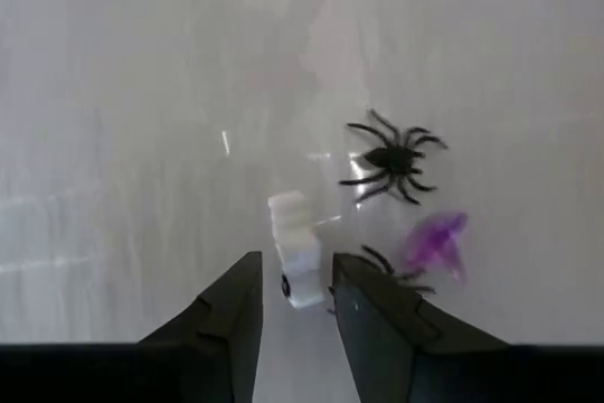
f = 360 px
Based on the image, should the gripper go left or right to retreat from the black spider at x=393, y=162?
left
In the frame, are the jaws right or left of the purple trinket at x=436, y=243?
left
